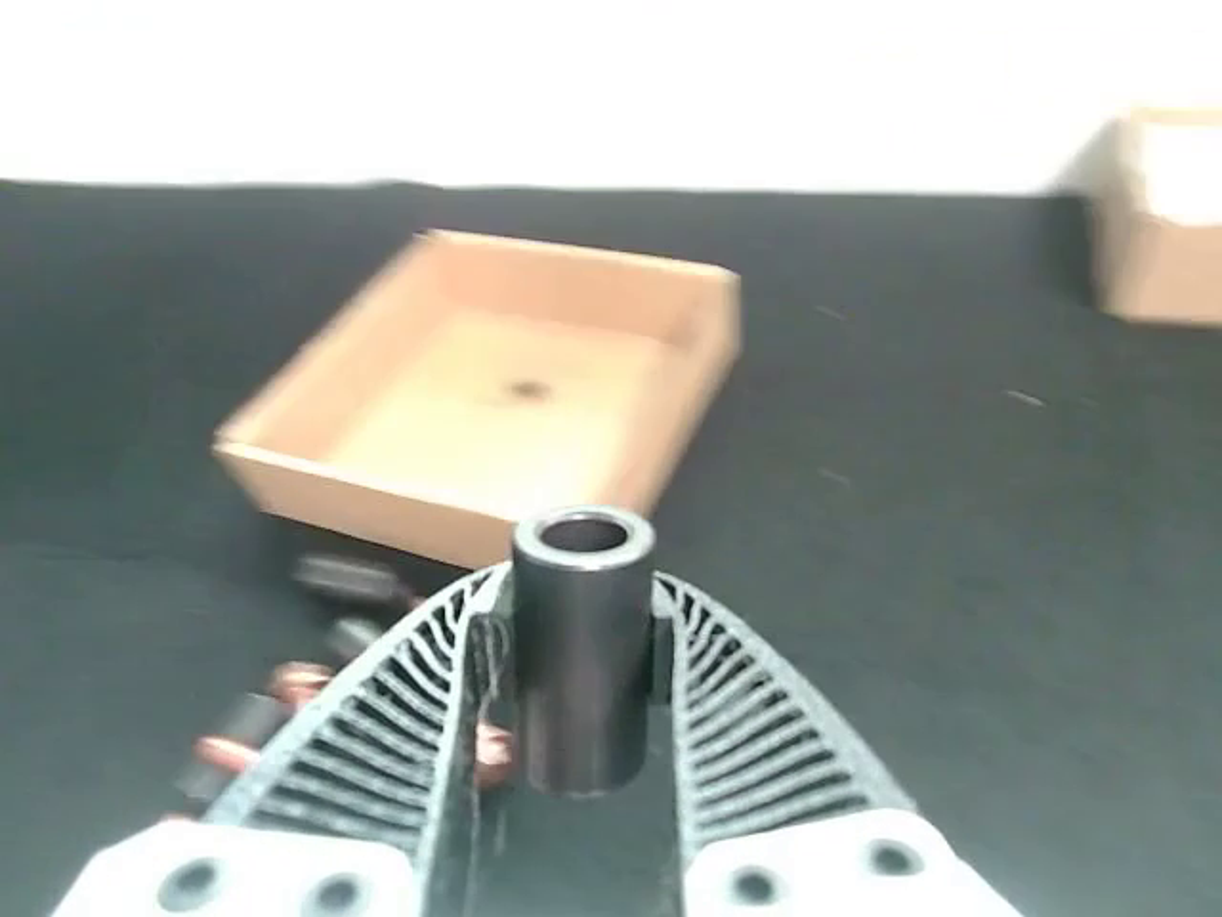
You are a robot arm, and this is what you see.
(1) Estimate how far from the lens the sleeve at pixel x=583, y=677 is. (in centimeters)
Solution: It's about 11.9 centimeters away.
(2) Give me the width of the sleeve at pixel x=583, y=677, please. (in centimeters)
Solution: Probably around 1.9 centimeters.
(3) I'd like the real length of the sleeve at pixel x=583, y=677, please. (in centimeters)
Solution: I'd put the sleeve at pixel x=583, y=677 at 4.2 centimeters.
